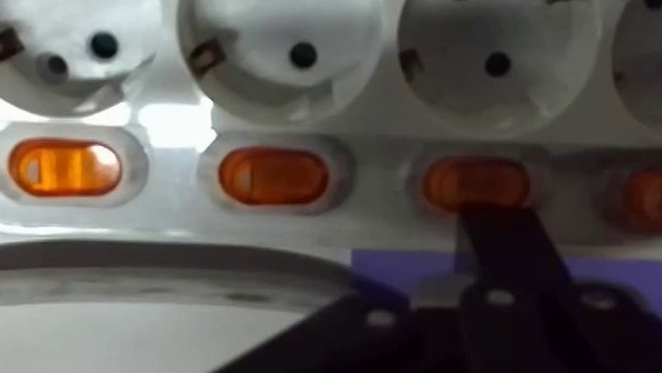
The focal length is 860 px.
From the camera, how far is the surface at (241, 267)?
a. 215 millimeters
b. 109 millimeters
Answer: a.
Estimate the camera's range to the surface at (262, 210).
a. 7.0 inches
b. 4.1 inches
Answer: a.
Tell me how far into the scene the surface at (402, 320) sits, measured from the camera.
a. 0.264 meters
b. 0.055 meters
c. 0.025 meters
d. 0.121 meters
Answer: d.
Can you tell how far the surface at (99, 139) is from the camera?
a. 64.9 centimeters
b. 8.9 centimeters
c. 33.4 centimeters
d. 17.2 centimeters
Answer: d.
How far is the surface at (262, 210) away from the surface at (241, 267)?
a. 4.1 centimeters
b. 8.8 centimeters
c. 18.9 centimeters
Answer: a.
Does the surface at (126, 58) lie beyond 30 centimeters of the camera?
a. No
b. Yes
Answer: a.
